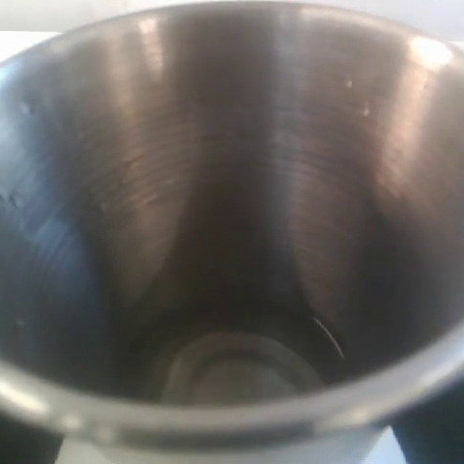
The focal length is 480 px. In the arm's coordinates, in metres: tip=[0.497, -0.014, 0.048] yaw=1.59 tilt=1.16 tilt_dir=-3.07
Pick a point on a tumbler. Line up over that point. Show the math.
Tumbler: pixel (228, 193)
Spot straight below the gripper: (245, 430)
Offset right in the image: about 0.001 m
Offset up in the image: about 0.039 m
Image right, in the arm's axes = (cos(yaw), sin(yaw)) = (cos(1.59), sin(1.59)) = (-0.019, 1.000)
Image up, in the arm's axes = (-sin(yaw), cos(yaw)) = (-1.000, -0.019)
Move = offset right * image right + offset up * image up = 0.001 * (-0.019, 1.000) + 0.039 * (-1.000, -0.019) = (-0.039, 0.000) m
Goal = tip + move = (0.497, -0.014) + (-0.039, 0.000) = (0.458, -0.014) m
Distance to move = sqrt((-0.039)^2 + 0.000^2) = 0.039 m
Lined up to begin with (within 0.02 m)? 0.039 >= 0.02, so no
